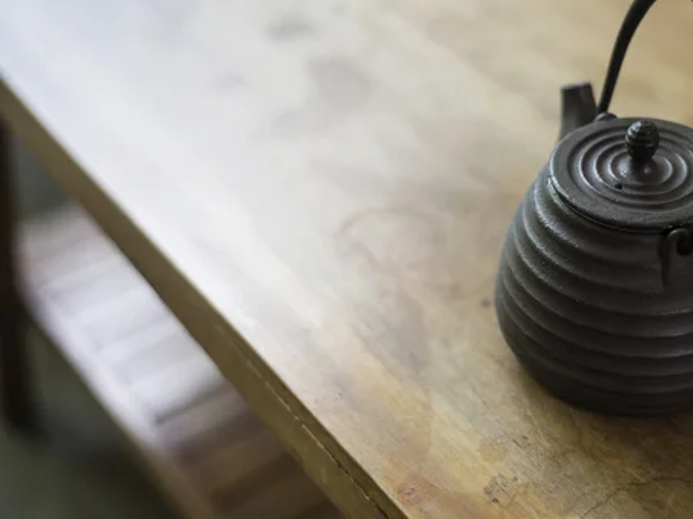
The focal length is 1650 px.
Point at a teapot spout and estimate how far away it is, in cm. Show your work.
Location: (576, 108)
Edges: (561, 138), (586, 83)
Size in the image = √((586 − 561)² + (138 − 83)²) = 60 px
Real size ≈ 3.0 cm
Distance from the camera = focal length × real size ÷ size in the image = 1650 × 3.0 ÷ 60 = 82.5 cm
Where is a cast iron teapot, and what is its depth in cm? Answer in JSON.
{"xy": [639, 247], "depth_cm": 72.0}
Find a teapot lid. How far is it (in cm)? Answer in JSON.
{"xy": [635, 172], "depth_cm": 74.0}
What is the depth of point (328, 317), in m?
0.85
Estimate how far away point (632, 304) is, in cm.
72.5
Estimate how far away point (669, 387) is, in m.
0.75
